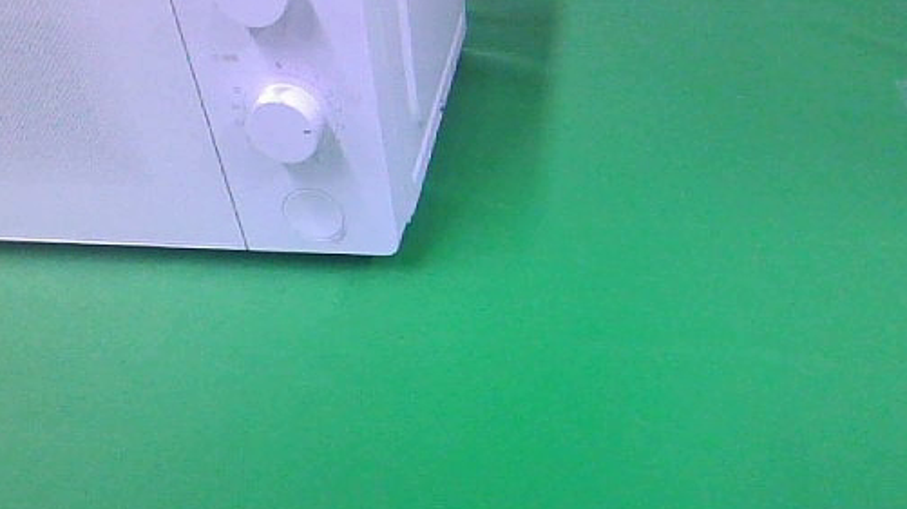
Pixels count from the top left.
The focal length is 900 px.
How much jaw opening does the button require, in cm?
roughly 3 cm
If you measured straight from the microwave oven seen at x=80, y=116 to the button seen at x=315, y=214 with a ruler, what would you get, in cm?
Roughly 13 cm.
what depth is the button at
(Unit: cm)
About 51 cm.
